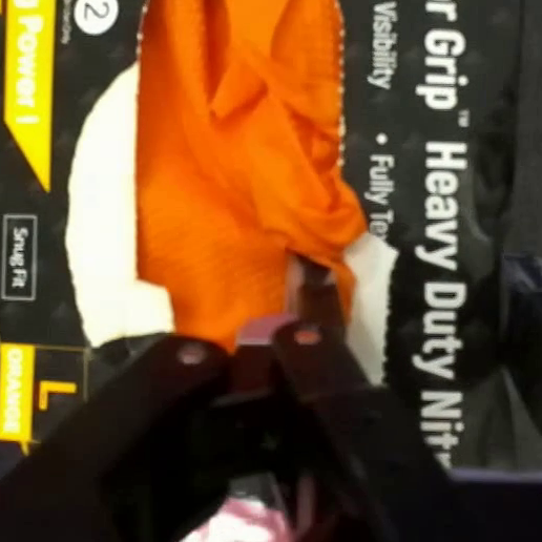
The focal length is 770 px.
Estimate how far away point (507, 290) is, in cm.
16.3
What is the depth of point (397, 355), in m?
0.173
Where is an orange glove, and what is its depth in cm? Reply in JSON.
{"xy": [245, 196], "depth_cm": 18.1}
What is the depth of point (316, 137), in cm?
18.0
